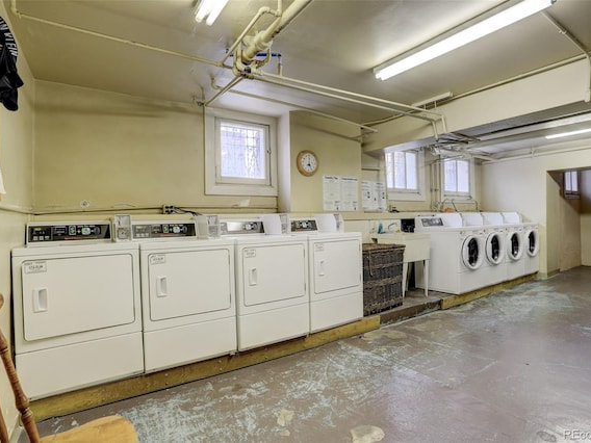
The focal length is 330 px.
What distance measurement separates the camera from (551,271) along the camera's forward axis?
6211 mm

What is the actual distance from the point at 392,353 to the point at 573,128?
4166 mm

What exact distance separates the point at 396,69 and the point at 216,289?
241 cm

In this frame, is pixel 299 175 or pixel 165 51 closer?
pixel 165 51

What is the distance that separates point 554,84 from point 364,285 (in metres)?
2.64

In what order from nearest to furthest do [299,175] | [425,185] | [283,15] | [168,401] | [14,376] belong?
[14,376], [283,15], [168,401], [299,175], [425,185]

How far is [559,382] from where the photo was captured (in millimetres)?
2355

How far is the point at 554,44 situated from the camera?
2.67m

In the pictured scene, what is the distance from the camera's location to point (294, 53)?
2.73 m

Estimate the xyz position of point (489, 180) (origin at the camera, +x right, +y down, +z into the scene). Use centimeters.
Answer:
(412, -87, 700)

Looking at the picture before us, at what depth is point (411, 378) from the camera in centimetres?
248

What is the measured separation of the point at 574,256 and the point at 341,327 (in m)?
6.69

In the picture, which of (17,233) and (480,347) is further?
(480,347)

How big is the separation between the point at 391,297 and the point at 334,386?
5.82 ft

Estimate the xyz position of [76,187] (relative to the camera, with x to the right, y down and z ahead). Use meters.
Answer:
(-2.08, -0.32, 3.16)

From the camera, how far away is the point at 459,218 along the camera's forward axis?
225 inches

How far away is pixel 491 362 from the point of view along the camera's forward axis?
2.71m

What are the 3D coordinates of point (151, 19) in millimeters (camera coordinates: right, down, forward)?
(-966, -1357, 2229)

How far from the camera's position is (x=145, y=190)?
3.49 metres

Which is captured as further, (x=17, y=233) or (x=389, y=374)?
(x=389, y=374)

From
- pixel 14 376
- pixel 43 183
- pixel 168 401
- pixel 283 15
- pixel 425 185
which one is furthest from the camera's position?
pixel 425 185

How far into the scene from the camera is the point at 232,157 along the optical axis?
4099 mm

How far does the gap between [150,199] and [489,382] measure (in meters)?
3.44
